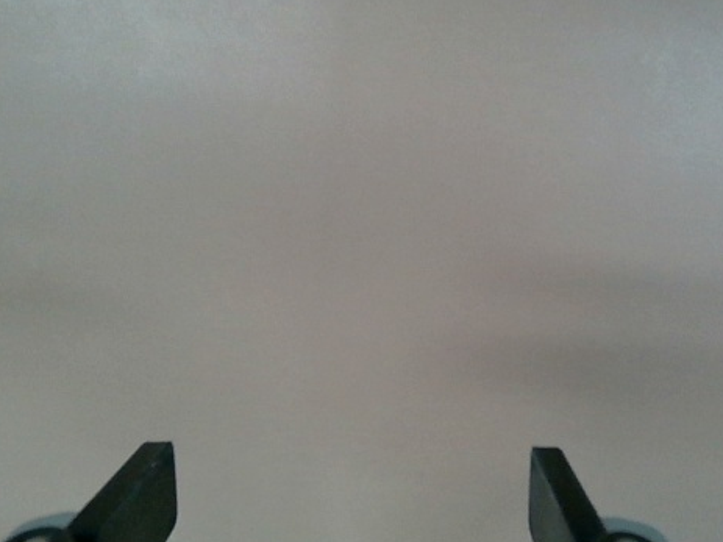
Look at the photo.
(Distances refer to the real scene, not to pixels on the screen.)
Compute the norm of the vector from pixel [378, 116] to pixel [623, 149]. Reply in plain English.
Going straight from pixel [378, 116] to pixel [623, 149] covers 0.23 m.
What's the depth to pixel [395, 374]? Reply in plain English.
Relative to the camera, pixel [395, 374] sits at a depth of 0.62 m.
distance from pixel [394, 274] to pixel [111, 125]? Reply in plain English.
Measured point to point, pixel [394, 274] and pixel [111, 125] are 0.30 m apart.
